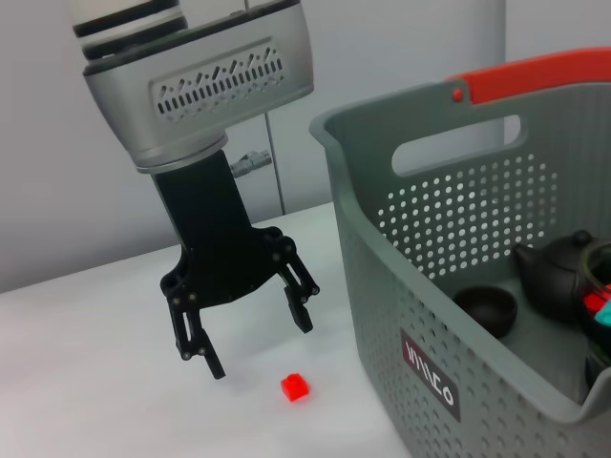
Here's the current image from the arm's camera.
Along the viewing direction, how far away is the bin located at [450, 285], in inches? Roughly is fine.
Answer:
Roughly 19 inches.
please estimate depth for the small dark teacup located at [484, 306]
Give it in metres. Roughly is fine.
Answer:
That's 0.46 metres.
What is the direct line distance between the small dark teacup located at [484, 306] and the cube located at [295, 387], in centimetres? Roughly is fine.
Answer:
Around 16 centimetres, point to point.
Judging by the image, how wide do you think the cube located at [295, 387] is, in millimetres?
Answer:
Roughly 19 millimetres.
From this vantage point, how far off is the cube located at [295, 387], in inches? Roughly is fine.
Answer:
About 17 inches.
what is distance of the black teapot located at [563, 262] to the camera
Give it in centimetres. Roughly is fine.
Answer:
About 45 centimetres.
